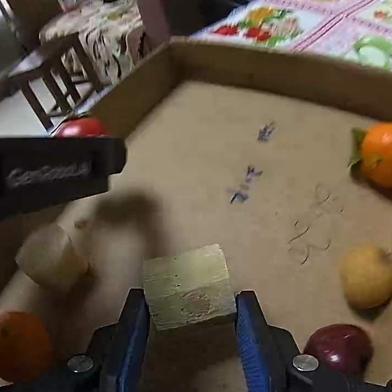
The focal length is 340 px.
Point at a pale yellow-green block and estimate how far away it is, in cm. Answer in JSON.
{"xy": [187, 289], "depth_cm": 11.5}
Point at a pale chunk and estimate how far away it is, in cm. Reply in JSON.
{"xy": [51, 257], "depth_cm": 15.6}
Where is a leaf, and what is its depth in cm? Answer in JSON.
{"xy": [357, 147], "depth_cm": 16.2}
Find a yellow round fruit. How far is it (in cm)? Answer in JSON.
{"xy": [368, 276], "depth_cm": 12.1}
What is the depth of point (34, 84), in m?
2.300
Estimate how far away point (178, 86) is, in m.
0.269
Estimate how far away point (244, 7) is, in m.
0.357
